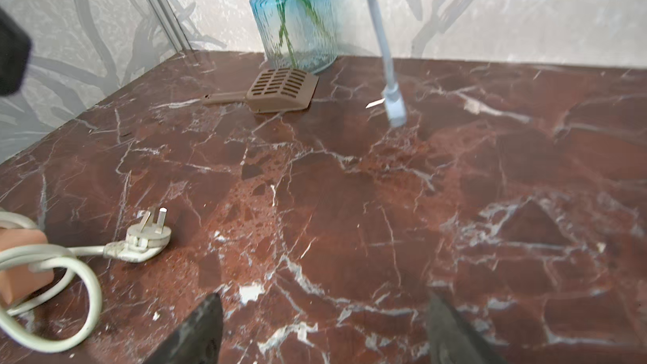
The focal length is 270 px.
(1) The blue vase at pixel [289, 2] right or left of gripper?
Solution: left
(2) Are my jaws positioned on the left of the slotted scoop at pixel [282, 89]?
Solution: No.
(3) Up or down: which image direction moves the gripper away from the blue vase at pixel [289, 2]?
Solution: down
